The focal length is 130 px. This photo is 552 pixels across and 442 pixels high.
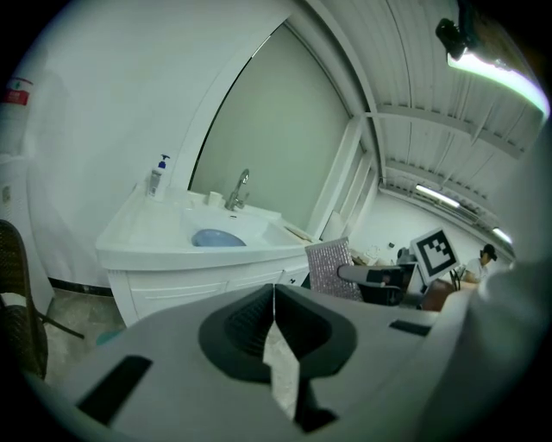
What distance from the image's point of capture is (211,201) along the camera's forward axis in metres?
0.641

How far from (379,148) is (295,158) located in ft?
7.627

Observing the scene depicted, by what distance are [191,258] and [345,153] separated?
2080 millimetres

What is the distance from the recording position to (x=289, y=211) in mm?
1468

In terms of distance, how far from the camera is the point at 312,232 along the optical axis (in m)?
1.841

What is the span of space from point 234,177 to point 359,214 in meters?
3.193

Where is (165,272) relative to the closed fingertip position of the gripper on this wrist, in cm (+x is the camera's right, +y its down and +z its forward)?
(-27.1, 6.8, 13.5)

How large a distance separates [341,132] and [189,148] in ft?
6.465

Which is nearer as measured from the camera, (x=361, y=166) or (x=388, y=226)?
(x=361, y=166)

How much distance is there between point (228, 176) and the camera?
865 mm

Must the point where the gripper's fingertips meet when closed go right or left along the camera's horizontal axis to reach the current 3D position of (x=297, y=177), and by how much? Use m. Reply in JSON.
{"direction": "right", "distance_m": 0.227}

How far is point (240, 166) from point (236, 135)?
0.215 m

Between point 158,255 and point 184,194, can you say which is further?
point 184,194

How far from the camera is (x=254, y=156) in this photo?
0.934 metres

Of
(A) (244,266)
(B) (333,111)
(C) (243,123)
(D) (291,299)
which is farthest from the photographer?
(B) (333,111)

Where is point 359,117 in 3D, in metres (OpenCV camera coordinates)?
(1.273, -1.575, 1.448)

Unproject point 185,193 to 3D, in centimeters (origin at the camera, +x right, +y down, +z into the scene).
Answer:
(-46.2, -14.4, 58.4)

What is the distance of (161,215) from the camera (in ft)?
1.225

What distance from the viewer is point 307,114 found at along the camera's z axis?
41.77 inches

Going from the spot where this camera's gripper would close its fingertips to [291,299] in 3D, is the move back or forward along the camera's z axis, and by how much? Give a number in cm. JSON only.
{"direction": "back", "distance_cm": 2.7}

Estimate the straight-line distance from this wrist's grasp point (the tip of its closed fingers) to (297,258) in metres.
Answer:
0.580

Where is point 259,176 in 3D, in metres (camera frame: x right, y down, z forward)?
(-0.130, -0.373, 1.032)

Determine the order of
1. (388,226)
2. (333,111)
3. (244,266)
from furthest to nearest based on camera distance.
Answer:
(388,226)
(333,111)
(244,266)

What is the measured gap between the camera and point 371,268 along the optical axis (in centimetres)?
16.7

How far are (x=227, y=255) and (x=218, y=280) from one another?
116 millimetres

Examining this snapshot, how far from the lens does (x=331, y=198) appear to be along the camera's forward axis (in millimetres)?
1697

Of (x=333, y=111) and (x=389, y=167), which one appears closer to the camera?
(x=333, y=111)
